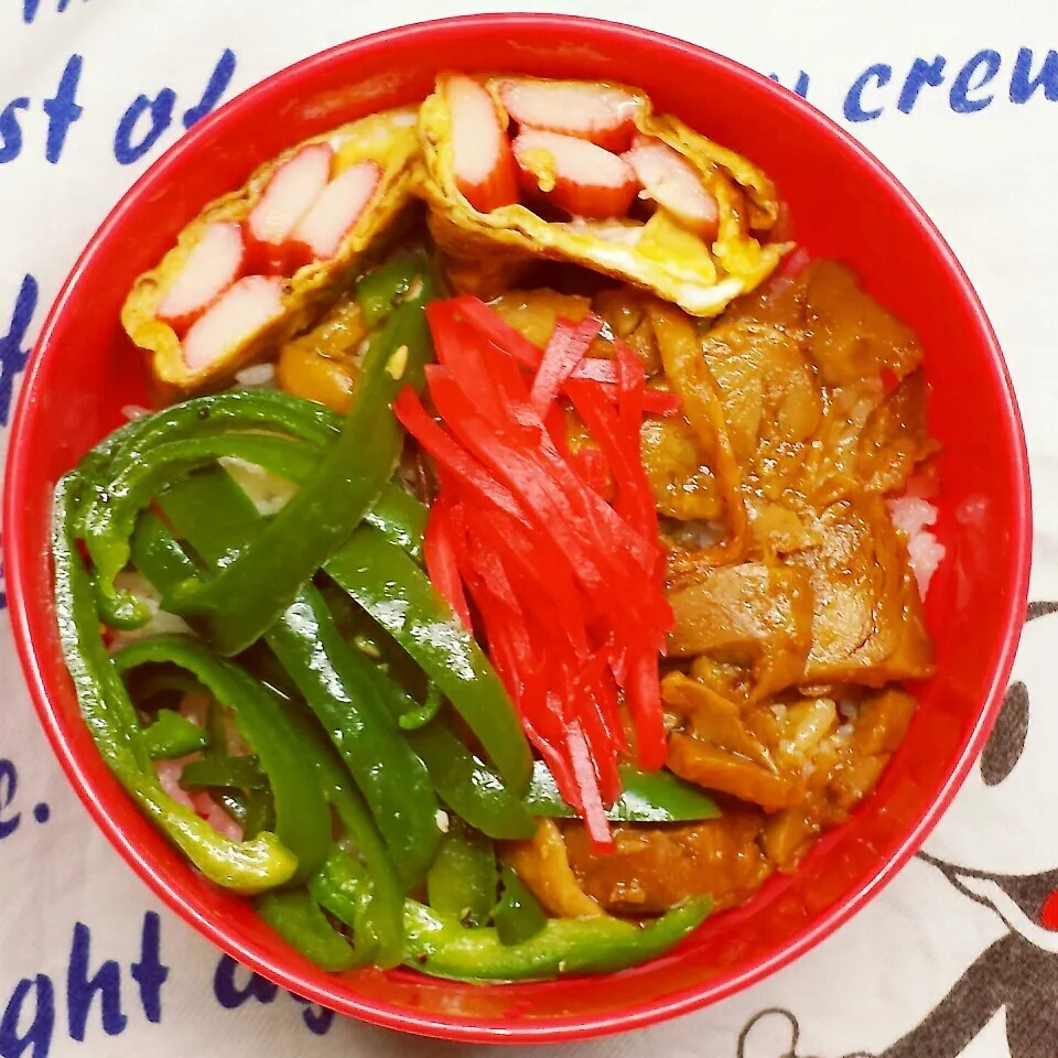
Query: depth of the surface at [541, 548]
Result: Approx. 0.223 meters
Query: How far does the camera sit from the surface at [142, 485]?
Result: Approx. 0.228 meters
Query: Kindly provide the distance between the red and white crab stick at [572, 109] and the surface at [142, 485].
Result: Approx. 0.081 meters
